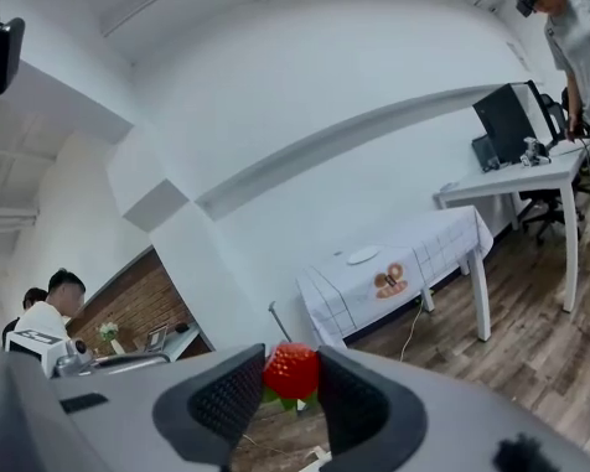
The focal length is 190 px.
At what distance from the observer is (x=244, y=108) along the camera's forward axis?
1.08 m

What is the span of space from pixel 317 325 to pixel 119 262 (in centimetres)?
155.4

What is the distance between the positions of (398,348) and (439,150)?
1.51m

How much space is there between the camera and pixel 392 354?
3.189 feet

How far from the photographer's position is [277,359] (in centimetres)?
8.9

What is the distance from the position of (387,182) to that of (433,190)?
0.40 meters

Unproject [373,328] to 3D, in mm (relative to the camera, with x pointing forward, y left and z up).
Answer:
(1276, -610, -707)

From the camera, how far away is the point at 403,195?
1237mm

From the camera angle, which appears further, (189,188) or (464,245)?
(189,188)

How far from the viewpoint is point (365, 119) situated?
1187 millimetres

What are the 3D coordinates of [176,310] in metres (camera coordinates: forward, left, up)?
(1.273, 0.947, -0.581)

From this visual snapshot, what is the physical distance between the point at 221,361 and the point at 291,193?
3.972 ft

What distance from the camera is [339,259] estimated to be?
925mm

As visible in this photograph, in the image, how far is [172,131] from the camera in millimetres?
1072

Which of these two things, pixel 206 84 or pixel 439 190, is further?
pixel 439 190

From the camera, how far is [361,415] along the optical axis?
0.05m

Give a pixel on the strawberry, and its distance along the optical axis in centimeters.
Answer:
[291, 369], 8.6 centimeters

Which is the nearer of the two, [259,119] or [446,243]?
[446,243]
